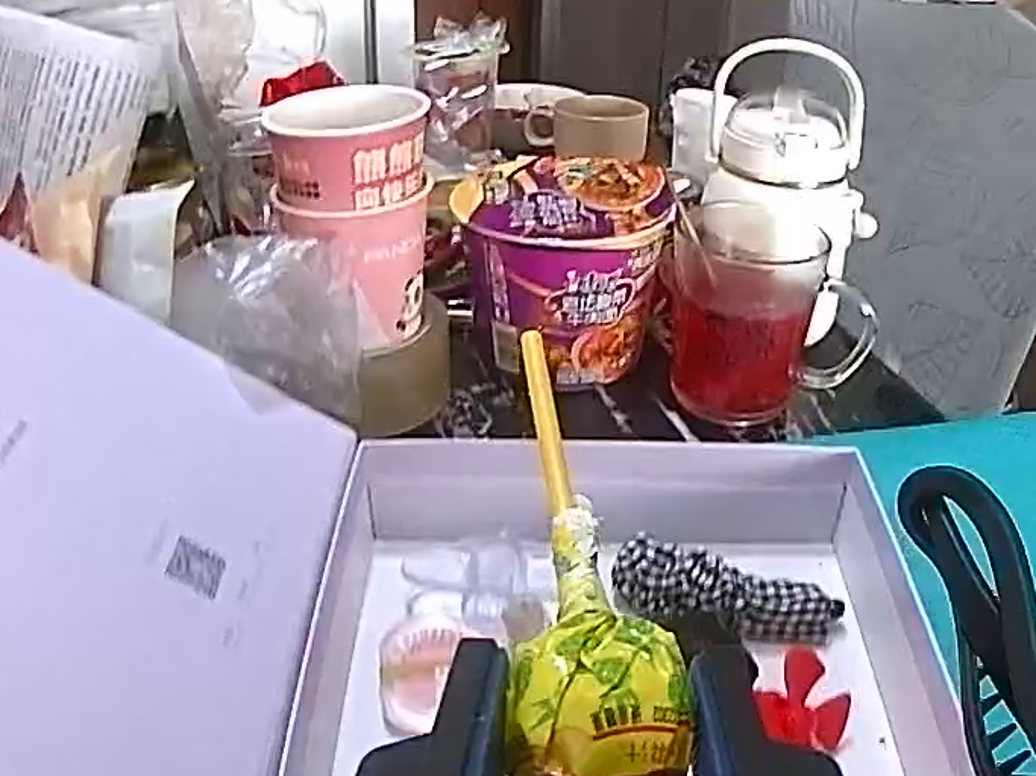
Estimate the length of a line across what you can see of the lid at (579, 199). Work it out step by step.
True size ~ 13.0 cm
Edges: (451, 199), (674, 199)
Apparent size = 674 - 451 = 223 px
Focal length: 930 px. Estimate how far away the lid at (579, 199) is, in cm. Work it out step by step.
Distance from the camera = focal length * true size / apparent size = 930 * 13.0 / 223 = 54.2 cm
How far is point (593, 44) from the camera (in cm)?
343.1
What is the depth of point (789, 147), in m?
0.515
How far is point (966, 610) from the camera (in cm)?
14.8
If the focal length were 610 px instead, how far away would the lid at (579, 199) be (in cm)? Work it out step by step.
Distance from the camera = focal length * true size / apparent size = 610 * 13.0 / 223 = 35.6 cm
